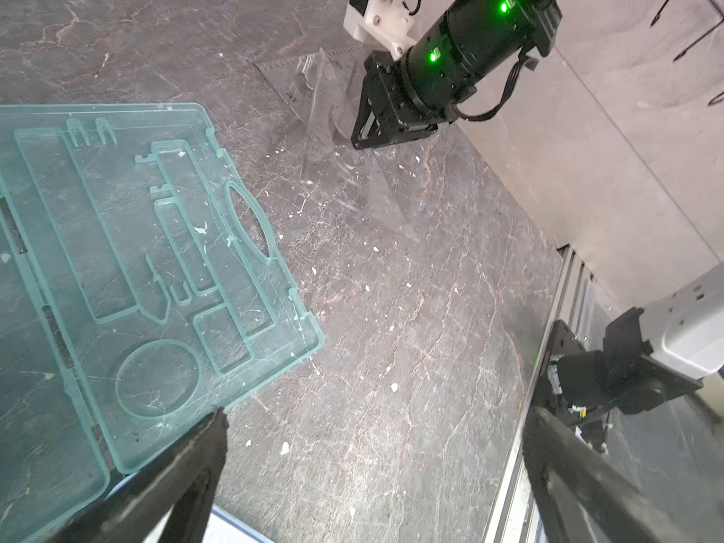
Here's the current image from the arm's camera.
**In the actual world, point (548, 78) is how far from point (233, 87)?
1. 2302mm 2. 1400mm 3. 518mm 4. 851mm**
3. 518mm

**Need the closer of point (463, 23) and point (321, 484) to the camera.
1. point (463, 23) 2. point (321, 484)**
1. point (463, 23)

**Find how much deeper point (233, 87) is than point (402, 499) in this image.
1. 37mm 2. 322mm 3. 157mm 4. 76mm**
4. 76mm

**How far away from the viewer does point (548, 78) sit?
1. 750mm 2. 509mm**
2. 509mm

